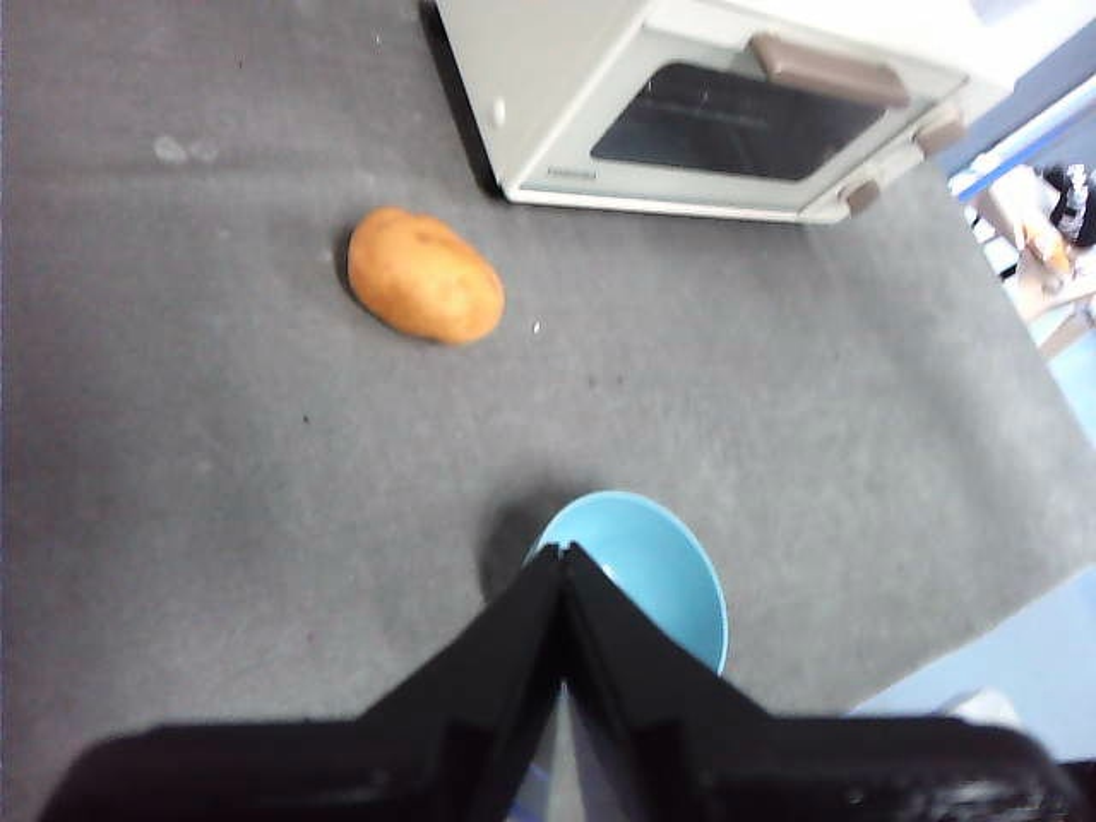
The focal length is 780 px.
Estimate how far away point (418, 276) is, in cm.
42.2
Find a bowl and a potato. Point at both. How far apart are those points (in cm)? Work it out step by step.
Bowl: pixel (644, 548), depth: about 44.3 cm
Potato: pixel (416, 274), depth: about 42.2 cm
Difference across the image: about 19.8 cm
Depth difference = 44.3 - 42.2 = 2.1 cm
Straight-line distance = sqrt(difference across the image^2 + depth difference^2) = sqrt(19.8^2 + 2.1^2) = 19.9 cm
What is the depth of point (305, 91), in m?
0.50
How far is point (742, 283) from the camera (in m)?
0.65
